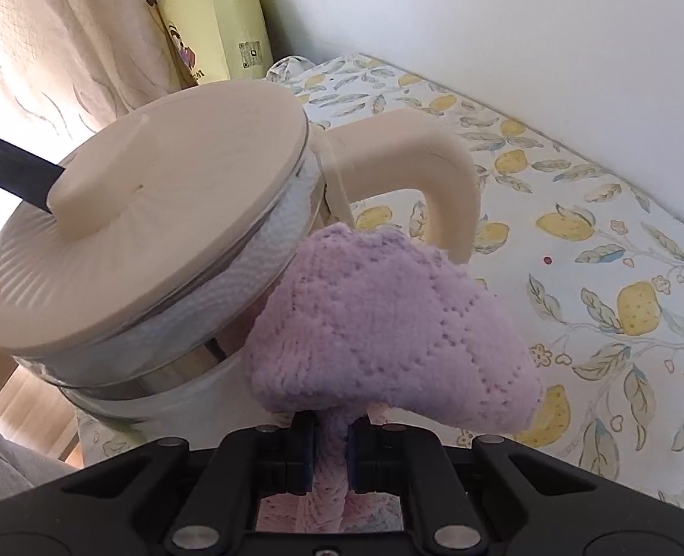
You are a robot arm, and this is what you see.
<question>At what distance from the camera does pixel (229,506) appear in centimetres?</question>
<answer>About 6.1 cm.</answer>
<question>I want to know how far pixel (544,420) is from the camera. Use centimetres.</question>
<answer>About 22.4 cm.</answer>
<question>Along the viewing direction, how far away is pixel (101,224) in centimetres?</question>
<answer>About 12.0 cm.</answer>
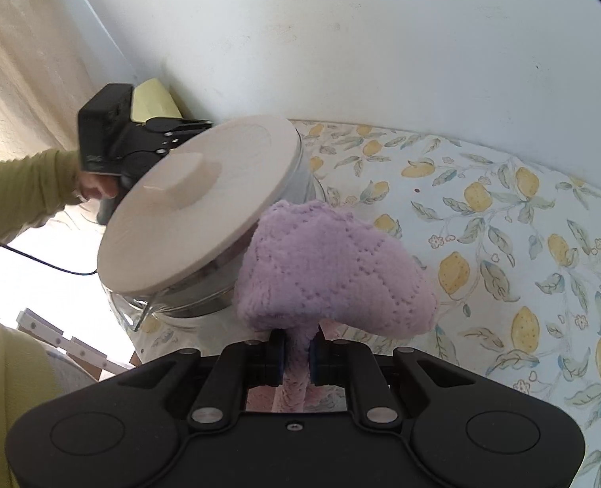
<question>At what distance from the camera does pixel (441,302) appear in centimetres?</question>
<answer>About 24.0 cm.</answer>
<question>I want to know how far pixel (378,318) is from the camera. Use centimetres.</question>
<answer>About 9.2 cm.</answer>
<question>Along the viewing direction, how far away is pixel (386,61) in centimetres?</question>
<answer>About 34.7 cm.</answer>
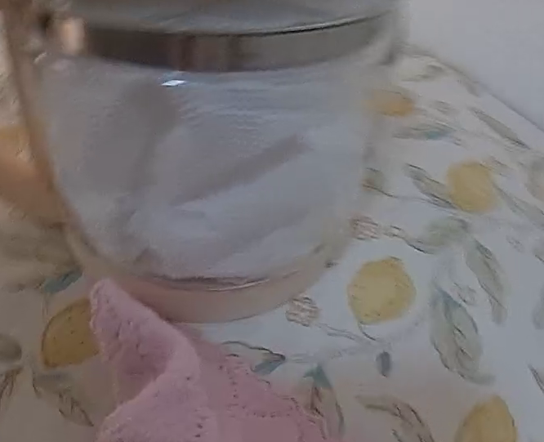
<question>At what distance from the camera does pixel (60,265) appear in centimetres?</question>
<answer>About 28.7 cm.</answer>
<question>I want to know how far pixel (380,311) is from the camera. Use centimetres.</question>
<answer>About 28.9 cm.</answer>
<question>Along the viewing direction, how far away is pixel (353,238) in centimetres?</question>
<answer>About 31.8 cm.</answer>
